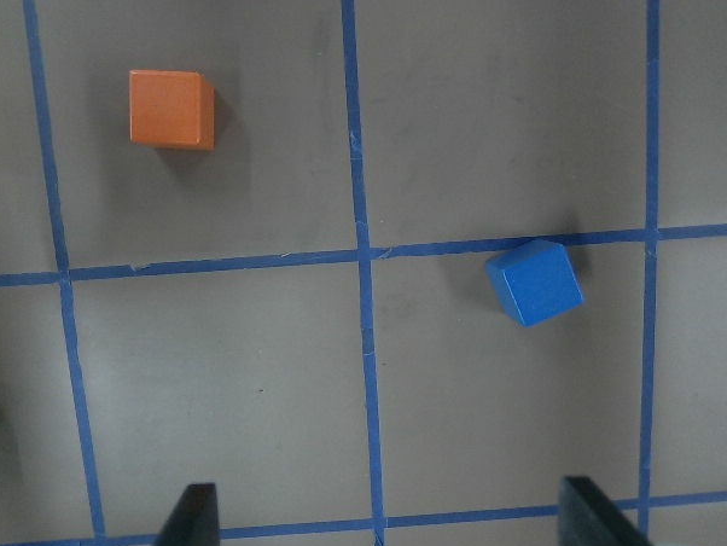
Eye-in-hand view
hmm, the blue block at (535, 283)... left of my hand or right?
That's right.
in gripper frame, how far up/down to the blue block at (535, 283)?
Shift 4.0 centimeters up.
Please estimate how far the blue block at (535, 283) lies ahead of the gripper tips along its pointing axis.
About 25.8 centimeters.
